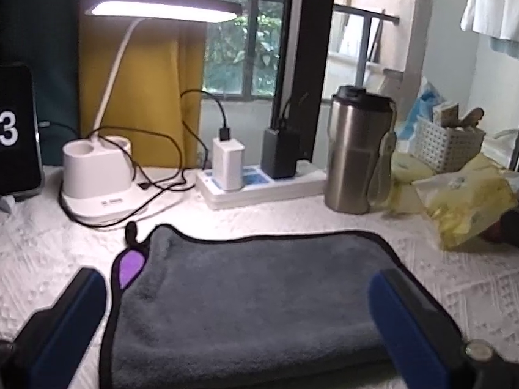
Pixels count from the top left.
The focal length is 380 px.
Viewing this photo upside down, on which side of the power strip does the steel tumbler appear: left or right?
left
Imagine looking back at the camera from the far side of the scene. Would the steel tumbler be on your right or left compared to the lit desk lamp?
left
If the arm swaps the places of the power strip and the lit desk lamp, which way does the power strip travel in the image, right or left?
left
